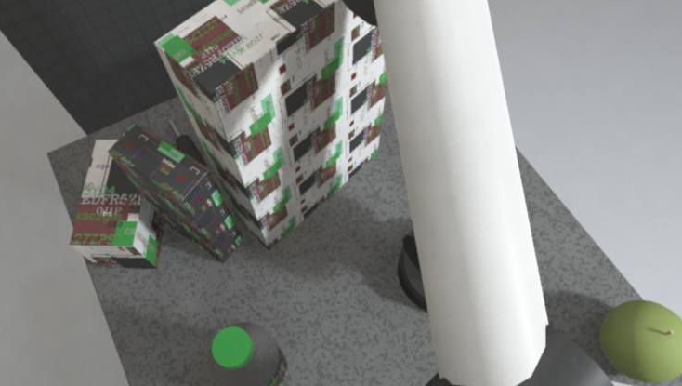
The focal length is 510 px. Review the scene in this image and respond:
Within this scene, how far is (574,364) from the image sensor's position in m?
0.24

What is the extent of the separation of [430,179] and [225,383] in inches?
10.73

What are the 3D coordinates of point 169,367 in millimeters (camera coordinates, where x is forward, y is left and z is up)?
(542, 183, -186)

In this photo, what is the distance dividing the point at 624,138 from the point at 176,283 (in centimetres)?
159.5

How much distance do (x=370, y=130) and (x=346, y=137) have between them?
0.164 feet

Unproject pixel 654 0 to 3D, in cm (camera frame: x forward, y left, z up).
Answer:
(195.4, -117.2, 72.0)

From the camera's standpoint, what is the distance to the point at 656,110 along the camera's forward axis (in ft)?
5.71

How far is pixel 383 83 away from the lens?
51.8 centimetres

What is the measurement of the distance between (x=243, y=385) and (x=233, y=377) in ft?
0.05

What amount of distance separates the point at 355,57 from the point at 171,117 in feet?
1.12

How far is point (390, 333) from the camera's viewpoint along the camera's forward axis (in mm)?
559

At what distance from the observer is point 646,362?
489mm

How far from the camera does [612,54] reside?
1842 millimetres

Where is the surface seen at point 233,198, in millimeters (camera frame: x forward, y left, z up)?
(536, 113, -6)

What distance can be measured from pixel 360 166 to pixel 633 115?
146.1 centimetres

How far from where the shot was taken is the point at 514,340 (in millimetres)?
239

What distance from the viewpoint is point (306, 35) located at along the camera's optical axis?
362 millimetres

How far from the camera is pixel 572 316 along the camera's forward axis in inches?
22.37
